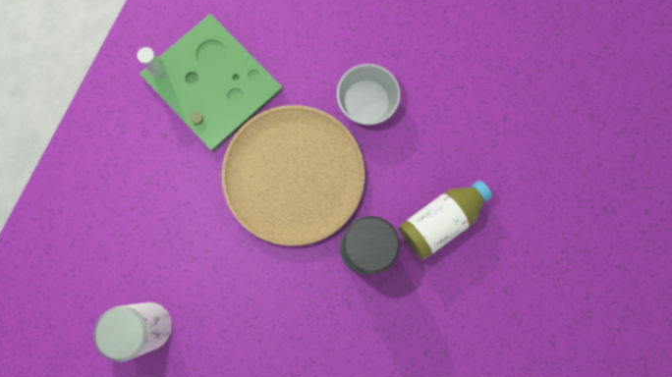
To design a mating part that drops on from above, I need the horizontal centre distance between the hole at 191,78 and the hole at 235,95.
7.3 cm
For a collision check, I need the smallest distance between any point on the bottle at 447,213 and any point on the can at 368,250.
1.8 cm
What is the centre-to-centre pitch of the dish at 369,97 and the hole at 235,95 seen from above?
20.0 cm
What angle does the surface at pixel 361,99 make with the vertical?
90 deg
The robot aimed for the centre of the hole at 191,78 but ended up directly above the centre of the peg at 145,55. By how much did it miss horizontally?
5.1 cm
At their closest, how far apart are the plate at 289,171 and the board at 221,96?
0.6 cm
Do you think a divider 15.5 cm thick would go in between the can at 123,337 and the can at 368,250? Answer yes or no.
yes
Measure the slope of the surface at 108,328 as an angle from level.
0 deg
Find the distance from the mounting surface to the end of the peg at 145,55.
6.8 cm
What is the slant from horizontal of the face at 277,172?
0 deg
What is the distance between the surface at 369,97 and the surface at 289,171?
16.8 cm
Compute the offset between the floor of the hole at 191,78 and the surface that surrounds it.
0.9 cm
